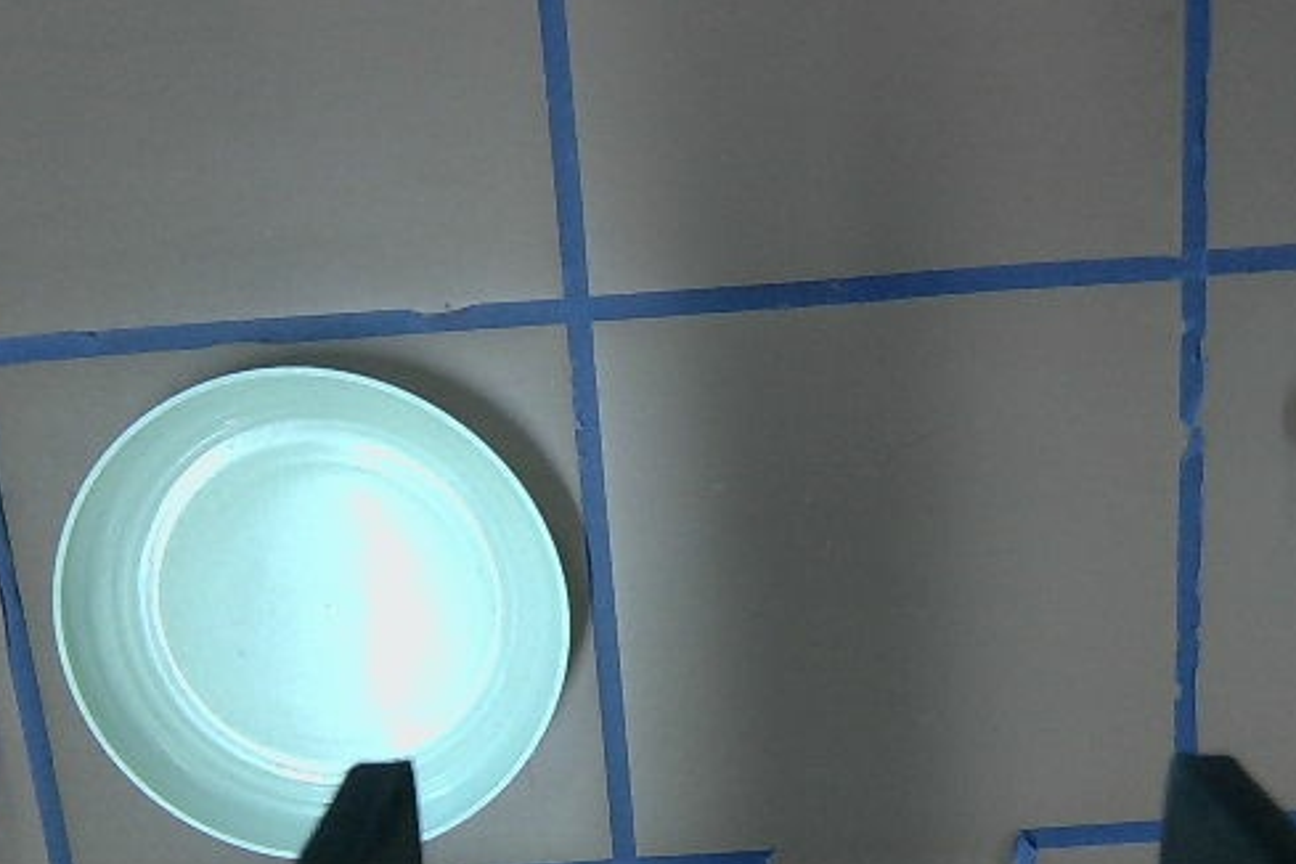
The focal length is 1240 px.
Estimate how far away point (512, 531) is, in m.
0.482
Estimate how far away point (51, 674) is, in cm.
50.2
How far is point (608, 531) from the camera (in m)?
0.494
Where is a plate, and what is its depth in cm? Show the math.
Location: (311, 584)
Endpoints: (60, 641), (559, 574)
Size in the image = √((559 - 60)² + (641 - 574)²) = 503 px
True size ≈ 19.4 cm
Distance from the camera = focal length · true size / size in the image = 1240 · 19.4 / 503 = 47.8 cm
